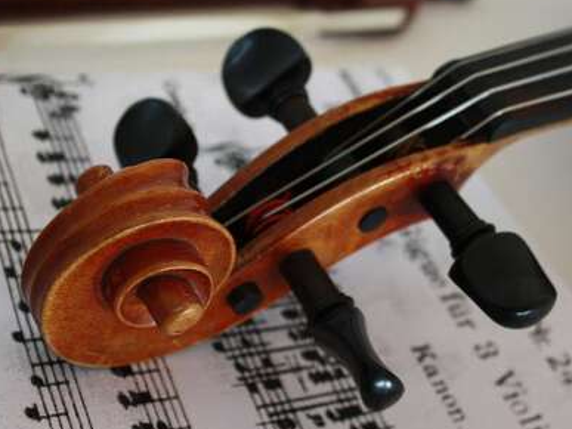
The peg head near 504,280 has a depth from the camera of 336mm.
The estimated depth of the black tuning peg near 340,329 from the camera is 337mm.
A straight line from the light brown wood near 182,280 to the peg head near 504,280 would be 68mm long.
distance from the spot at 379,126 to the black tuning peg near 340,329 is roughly 55mm
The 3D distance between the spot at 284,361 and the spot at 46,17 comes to 118mm.
